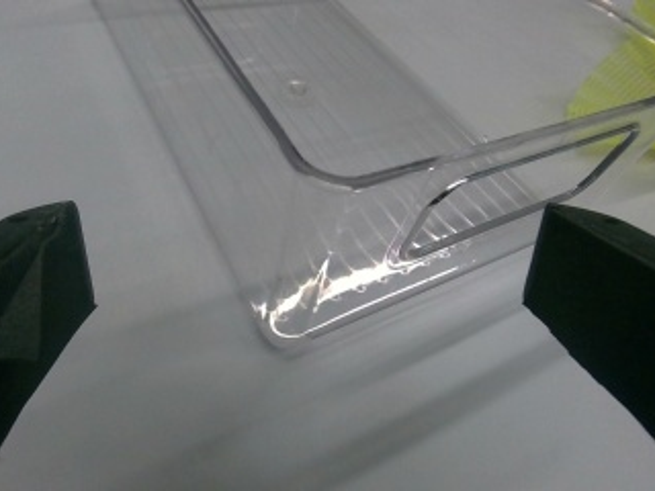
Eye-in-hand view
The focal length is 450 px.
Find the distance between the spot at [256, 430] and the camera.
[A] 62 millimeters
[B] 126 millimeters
[B]
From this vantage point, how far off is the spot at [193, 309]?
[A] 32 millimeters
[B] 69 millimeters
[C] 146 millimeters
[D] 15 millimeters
[C]
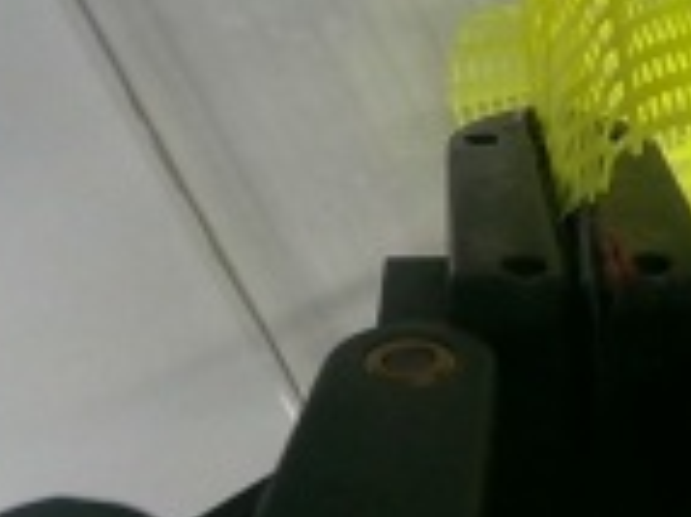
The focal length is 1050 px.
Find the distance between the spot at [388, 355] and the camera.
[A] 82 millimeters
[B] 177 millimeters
[A]
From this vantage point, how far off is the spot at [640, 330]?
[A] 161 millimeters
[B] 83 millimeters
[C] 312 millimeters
[B]
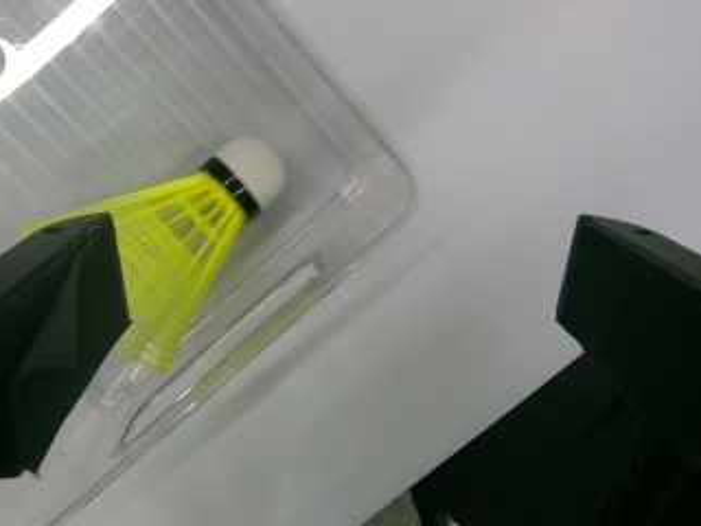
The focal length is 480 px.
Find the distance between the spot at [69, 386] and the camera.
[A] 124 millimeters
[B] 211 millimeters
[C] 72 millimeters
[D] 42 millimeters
[C]
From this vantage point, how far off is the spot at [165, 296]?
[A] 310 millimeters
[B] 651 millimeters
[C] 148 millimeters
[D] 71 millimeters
[C]
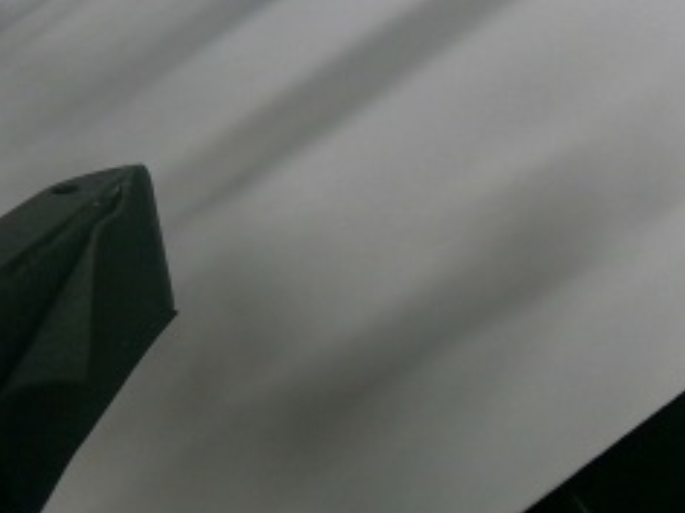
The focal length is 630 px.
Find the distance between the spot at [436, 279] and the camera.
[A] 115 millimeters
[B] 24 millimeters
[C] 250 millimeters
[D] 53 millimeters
[A]
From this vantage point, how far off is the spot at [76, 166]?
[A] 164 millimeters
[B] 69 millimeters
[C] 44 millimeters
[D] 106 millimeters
[D]
